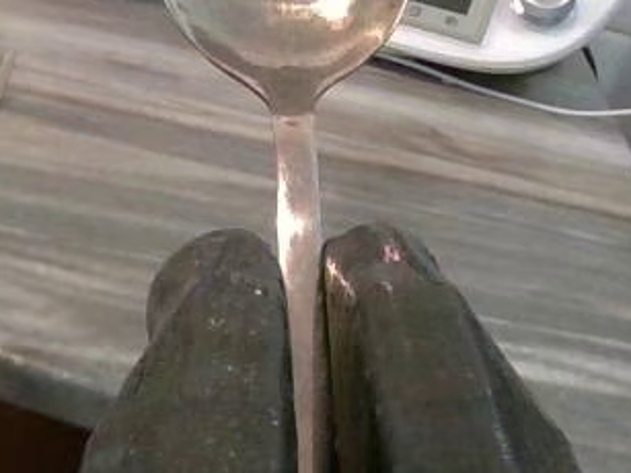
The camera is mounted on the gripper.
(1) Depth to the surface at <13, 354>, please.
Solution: Depth: 0.233 meters.
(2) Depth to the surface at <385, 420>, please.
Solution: Depth: 0.064 meters.
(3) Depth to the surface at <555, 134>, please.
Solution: Depth: 0.531 meters.
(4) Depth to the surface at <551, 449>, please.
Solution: Depth: 0.064 meters.
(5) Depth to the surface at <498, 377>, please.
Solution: Depth: 0.068 meters.
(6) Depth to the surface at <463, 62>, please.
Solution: Depth: 0.563 meters.
